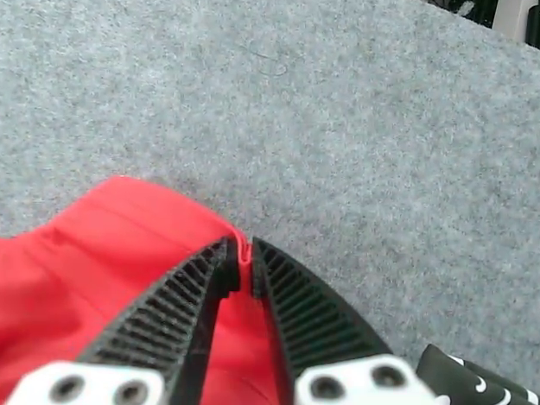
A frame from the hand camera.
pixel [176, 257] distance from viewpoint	0.16m
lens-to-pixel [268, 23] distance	0.22m
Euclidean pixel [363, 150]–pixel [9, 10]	0.20m
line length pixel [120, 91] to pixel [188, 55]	0.04m
